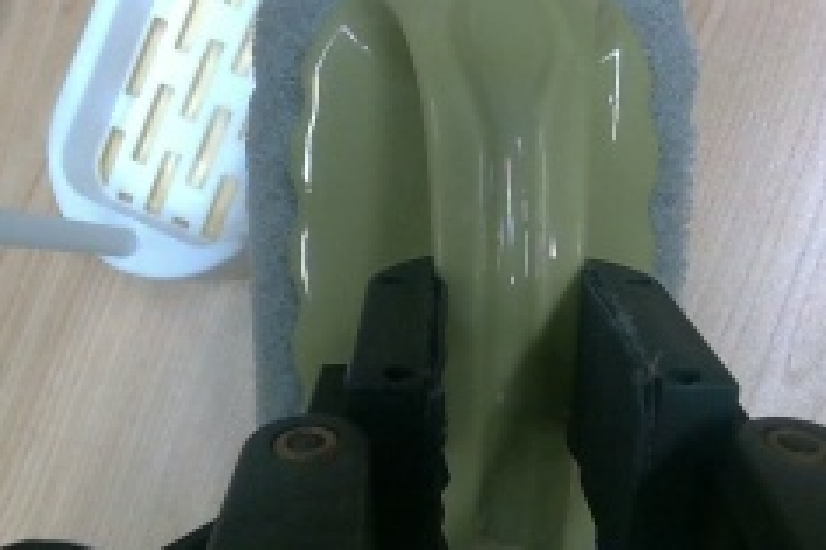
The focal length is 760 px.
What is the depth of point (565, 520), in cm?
11.0
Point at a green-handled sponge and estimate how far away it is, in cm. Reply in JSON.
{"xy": [470, 138], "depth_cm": 9.7}
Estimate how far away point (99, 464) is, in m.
0.22
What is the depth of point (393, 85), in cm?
10.5
